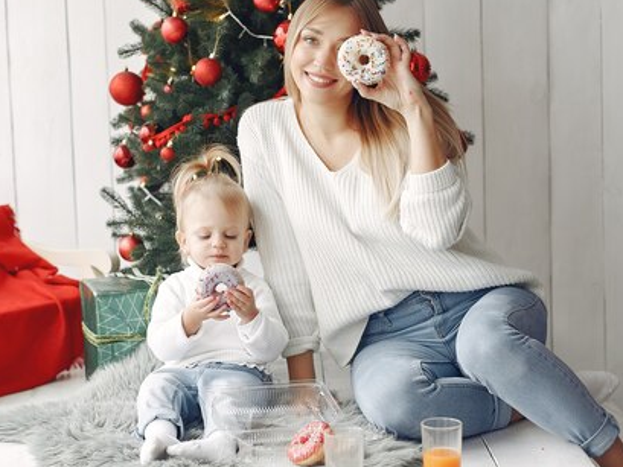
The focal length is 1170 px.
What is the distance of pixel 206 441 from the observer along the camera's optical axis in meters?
2.27

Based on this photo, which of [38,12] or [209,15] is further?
[38,12]

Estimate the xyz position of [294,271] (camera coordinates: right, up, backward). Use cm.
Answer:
(-4, -9, -265)

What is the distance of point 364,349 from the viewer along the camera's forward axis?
258 centimetres

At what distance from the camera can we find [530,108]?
138 inches

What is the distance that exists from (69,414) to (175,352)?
294 mm

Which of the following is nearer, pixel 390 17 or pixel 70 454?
pixel 70 454

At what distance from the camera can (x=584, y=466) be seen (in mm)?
2224

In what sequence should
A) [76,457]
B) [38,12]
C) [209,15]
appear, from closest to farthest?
[76,457] < [209,15] < [38,12]

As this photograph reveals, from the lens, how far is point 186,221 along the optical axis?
2568 millimetres

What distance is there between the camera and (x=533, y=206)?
3558mm

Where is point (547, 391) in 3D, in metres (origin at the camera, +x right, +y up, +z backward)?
(0.45, -0.30, -2.28)

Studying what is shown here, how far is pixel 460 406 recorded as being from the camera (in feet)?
7.78

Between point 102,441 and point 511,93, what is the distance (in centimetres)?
173

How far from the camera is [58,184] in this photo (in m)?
3.51

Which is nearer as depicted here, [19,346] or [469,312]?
[469,312]

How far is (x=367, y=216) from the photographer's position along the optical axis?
2.56 meters

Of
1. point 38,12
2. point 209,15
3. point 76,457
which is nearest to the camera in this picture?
point 76,457

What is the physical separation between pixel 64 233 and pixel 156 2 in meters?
0.86

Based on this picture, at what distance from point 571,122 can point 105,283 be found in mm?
1487

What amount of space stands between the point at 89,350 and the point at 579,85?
164 centimetres

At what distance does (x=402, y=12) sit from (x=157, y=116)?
0.97 meters

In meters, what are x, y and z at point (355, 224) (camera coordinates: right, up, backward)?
(0.10, 0.02, -2.59)
